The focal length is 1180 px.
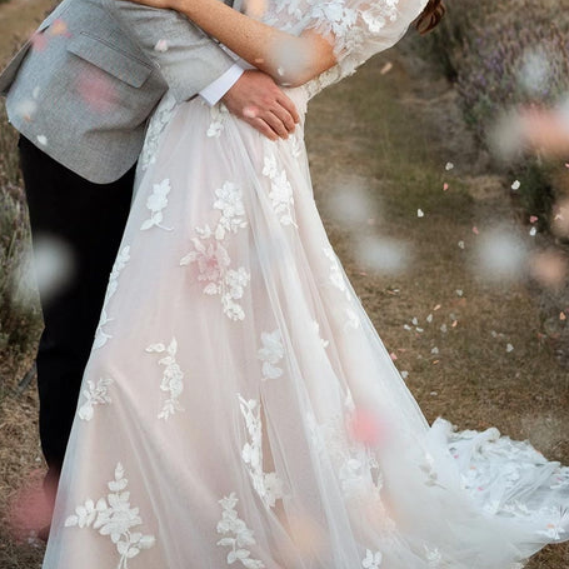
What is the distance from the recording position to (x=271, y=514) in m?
3.18

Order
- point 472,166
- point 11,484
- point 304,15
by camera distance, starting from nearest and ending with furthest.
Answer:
1. point 304,15
2. point 11,484
3. point 472,166

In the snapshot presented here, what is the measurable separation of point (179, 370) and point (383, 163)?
18.2 ft

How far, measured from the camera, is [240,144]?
125 inches

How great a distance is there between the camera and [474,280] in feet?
20.6

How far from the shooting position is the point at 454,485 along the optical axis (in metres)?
3.69

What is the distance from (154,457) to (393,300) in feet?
10.1

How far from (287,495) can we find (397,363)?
7.13 ft

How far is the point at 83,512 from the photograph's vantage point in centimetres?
307

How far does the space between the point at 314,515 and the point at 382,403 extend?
1.30 feet

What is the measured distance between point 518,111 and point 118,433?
4772 mm

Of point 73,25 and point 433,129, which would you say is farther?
point 433,129

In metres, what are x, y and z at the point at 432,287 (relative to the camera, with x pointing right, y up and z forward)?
(0.77, -0.01, 6.20)

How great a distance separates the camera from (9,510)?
4.02m

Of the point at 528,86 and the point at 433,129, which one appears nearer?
the point at 528,86

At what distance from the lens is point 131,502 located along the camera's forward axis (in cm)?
310

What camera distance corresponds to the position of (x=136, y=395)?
10.1 feet

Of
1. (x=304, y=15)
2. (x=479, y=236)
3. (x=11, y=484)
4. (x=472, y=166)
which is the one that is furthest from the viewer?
(x=472, y=166)

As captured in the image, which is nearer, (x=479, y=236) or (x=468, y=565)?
(x=468, y=565)

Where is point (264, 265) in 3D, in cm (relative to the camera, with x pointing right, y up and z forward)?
(-5, 5, 319)

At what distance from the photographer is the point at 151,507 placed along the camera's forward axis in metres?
3.11

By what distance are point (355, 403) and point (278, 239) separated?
0.53m

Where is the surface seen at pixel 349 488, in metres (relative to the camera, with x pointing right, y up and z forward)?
(0.18, -0.55, 3.27)
